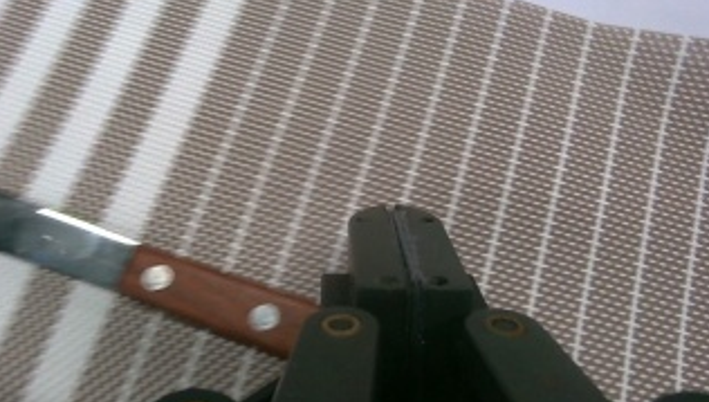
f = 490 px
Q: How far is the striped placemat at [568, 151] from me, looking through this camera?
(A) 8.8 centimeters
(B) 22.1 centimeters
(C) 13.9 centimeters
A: C
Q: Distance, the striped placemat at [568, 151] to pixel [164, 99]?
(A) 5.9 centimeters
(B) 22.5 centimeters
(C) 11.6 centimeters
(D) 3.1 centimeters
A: C
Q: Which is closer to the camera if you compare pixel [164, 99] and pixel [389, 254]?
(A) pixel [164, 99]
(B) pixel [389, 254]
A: B
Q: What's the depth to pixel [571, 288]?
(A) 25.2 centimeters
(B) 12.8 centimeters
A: B
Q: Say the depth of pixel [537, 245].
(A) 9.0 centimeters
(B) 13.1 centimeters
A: B
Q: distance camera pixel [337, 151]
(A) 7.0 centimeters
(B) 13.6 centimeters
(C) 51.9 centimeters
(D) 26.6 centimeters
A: B
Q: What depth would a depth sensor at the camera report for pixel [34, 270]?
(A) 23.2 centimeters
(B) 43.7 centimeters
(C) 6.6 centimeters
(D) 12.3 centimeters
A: D
